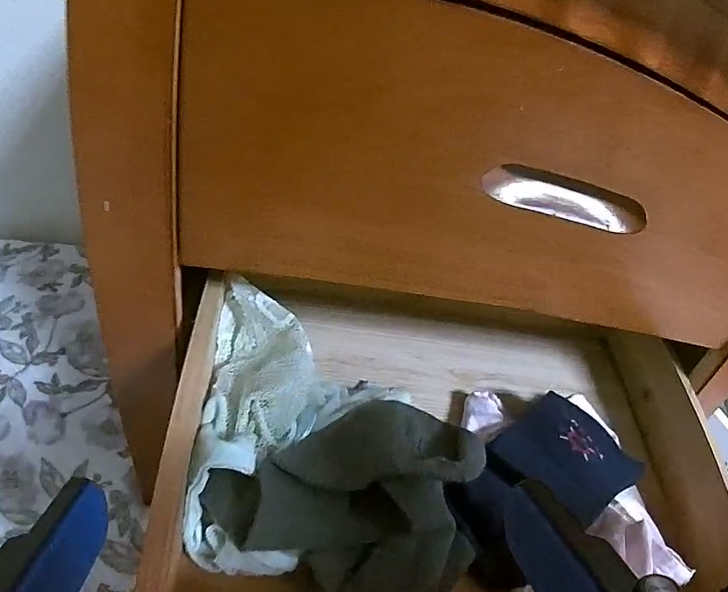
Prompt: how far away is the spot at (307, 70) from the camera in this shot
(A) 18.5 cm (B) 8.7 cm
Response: (A) 18.5 cm

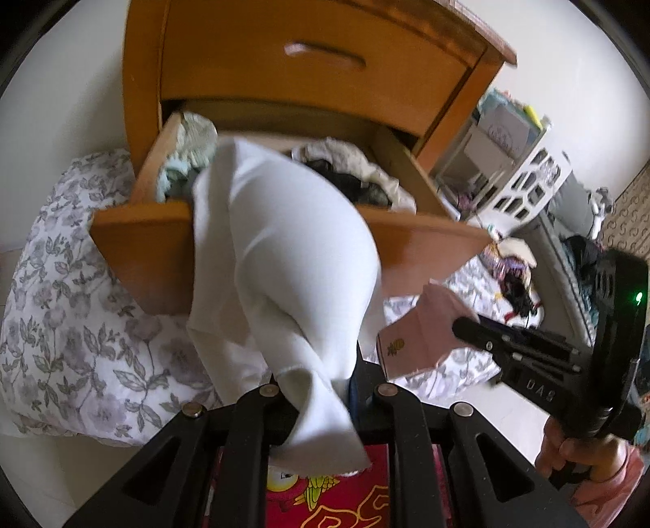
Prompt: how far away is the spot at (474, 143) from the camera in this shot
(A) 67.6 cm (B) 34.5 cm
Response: (A) 67.6 cm

